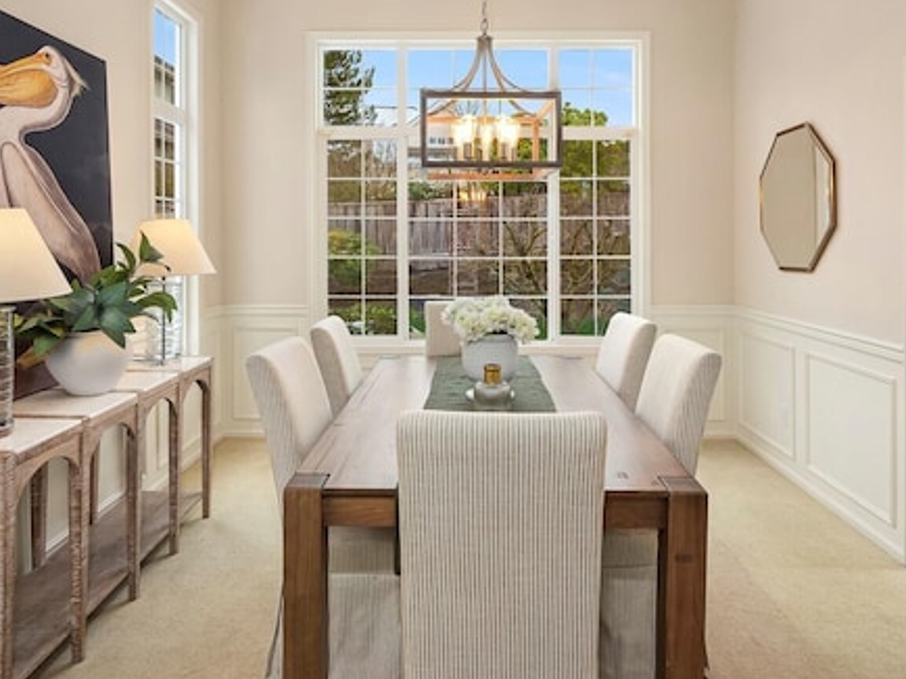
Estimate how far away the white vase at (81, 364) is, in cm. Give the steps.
Opposite edges: (44, 361), (129, 361)
Actual size ≈ 30.5 cm
Size in pixels = 129 - 44 = 85 px
Focal length ≈ 780 px
Distance from the camera = focal length · actual size / size in pixels = 780 · 30.5 / 85 = 279.9 cm
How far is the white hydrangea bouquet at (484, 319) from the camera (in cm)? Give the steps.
Opposite edges: (441, 318), (536, 319)
Actual size ≈ 34.4 cm
Size in pixels = √((536 - 441)² + (319 - 318)²) = 95 px
Distance from the camera = focal length · actual size / size in pixels = 780 · 34.4 / 95 = 282.4 cm
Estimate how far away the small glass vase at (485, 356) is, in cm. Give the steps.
Opposite edges: (460, 355), (518, 355)
Actual size ≈ 21.6 cm
Size in pixels = 518 - 460 = 58 px
Distance from the camera = focal length · actual size / size in pixels = 780 · 21.6 / 58 = 290.5 cm
